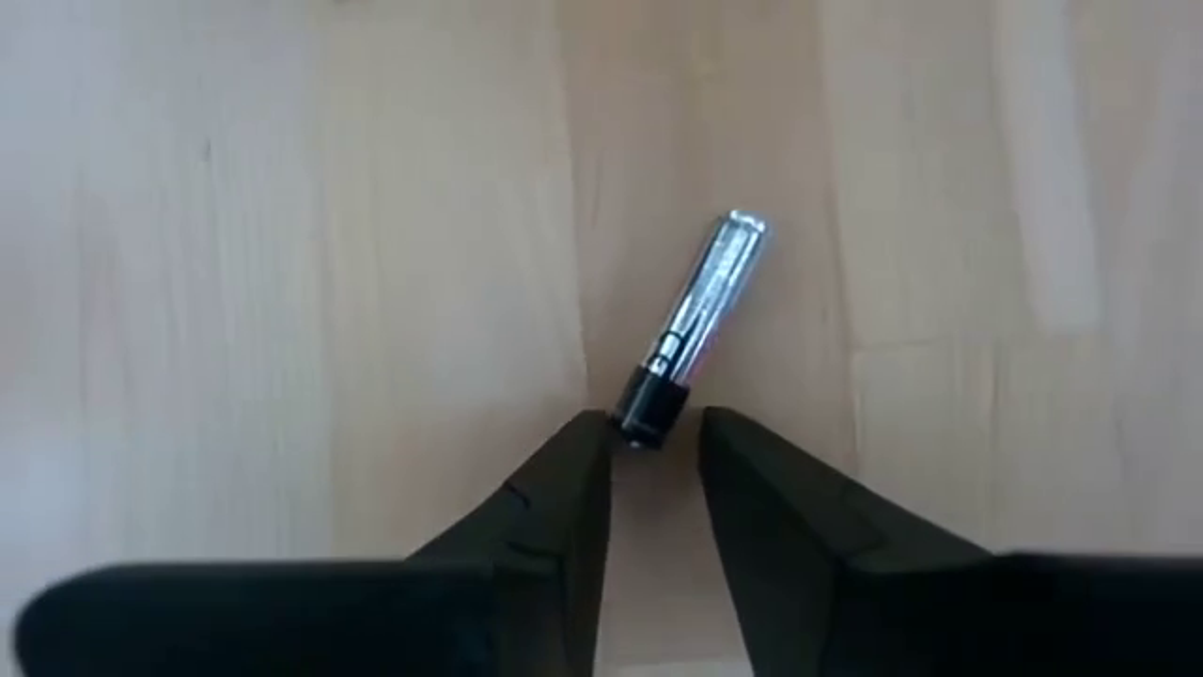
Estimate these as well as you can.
Along the viewing direction, how far away is the battery (inches)? Answer in a sentence. The battery sits 3.8 inches from the camera.
I'd like the real length of the battery, please. (in inches) Answer in a sentence. Tip to tip, the battery measures about 1.7 inches.
